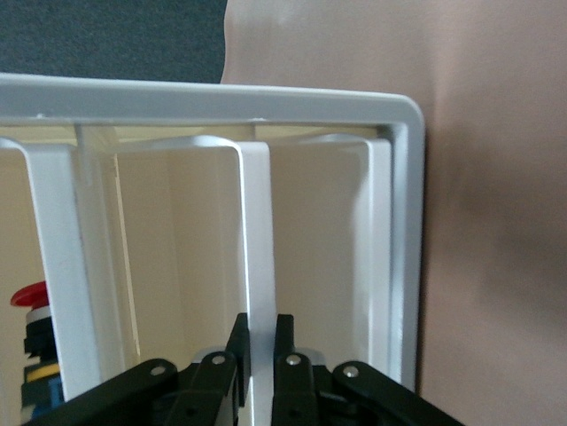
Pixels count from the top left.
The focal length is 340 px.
The depth of pixel (53, 122) is 10.4 cm.
Of pixel (219, 139) and pixel (370, 348), the shallower in depth is pixel (219, 139).
Between pixel (518, 224) and pixel (468, 393), the one closer to the camera is pixel (518, 224).
From the lens, pixel (154, 389) is about 10.5 cm away.
In camera coordinates, pixel (409, 114) has a depth of 15.7 cm.
